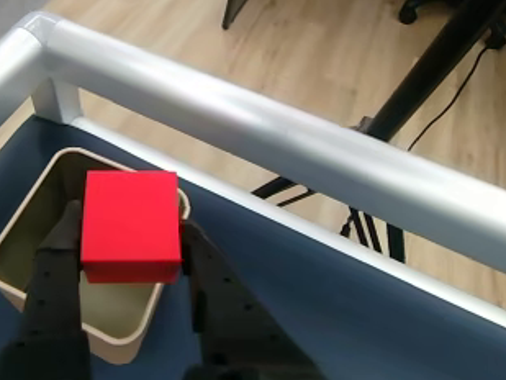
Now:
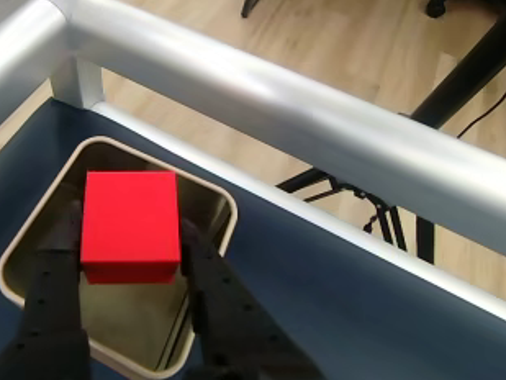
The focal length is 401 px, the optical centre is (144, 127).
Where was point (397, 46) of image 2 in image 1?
[372, 52]
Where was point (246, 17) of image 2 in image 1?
[227, 29]
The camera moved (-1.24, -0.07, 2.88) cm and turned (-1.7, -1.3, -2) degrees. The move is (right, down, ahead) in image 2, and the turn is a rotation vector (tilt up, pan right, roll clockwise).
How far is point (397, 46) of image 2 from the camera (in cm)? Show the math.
Same point in image 1: (372, 52)
Lens distortion: small
Corrected for the turn = (372, 52) rotated by (1.7, 1.3, 2) degrees = (388, 47)
Parallax in x = 388 - 397 = -9 px, too small to triangulate
Depth ≈ 154.9 cm
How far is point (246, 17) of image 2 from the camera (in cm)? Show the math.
Same point in image 1: (227, 29)
Lens distortion: small
Corrected for the turn = (227, 29) rotated by (1.7, 1.3, 2) degrees = (241, 19)
Parallax in x = 241 - 246 = -5 px, too small to triangulate
Depth ≈ 162.6 cm
